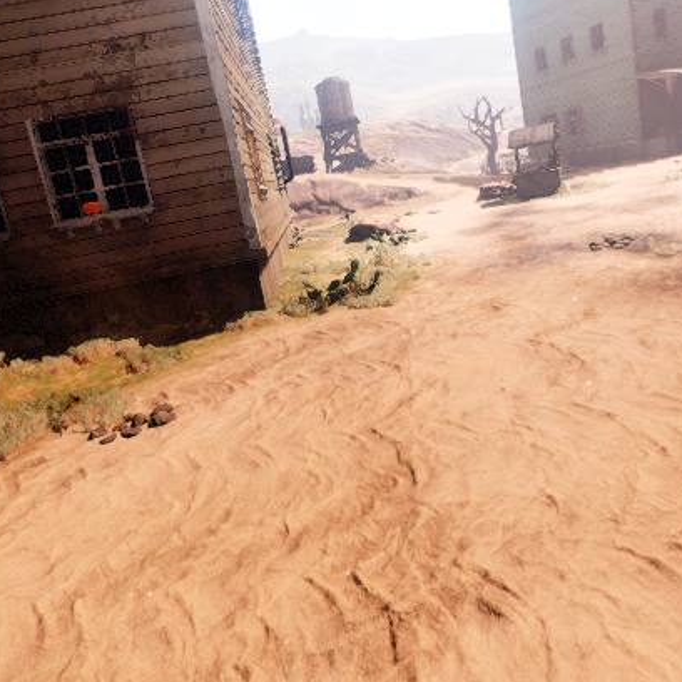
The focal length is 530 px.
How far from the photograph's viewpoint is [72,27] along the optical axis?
677 centimetres

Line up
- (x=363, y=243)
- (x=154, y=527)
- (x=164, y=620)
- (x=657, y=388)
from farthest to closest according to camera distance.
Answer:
(x=363, y=243) > (x=657, y=388) > (x=154, y=527) > (x=164, y=620)

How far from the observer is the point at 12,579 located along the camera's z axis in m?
3.19

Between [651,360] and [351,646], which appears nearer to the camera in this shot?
[351,646]

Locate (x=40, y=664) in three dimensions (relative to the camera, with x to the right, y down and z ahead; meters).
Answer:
(-1.29, 1.37, 2.58)

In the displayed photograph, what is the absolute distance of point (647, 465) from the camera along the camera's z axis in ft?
9.64

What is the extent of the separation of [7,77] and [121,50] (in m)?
1.55

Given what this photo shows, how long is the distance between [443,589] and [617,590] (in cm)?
70

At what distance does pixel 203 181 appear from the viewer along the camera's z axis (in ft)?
24.5

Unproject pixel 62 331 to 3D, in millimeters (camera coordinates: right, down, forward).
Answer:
(-4109, -193, 8095)

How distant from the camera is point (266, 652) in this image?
7.77ft

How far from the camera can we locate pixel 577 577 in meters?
2.36

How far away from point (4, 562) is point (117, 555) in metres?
0.74

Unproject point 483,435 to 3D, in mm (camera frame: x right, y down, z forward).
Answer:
(928, 584, 3551)

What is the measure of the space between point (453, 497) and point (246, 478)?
140cm

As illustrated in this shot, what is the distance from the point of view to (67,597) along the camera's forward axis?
9.72 ft

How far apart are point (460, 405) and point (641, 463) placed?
133 cm

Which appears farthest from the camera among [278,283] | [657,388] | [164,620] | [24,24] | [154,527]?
[278,283]

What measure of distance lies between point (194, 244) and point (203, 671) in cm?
622

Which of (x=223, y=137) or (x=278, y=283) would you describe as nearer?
(x=223, y=137)

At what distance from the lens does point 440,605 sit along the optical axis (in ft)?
7.89

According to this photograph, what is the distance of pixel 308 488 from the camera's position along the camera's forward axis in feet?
11.2

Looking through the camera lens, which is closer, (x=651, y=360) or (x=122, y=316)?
(x=651, y=360)
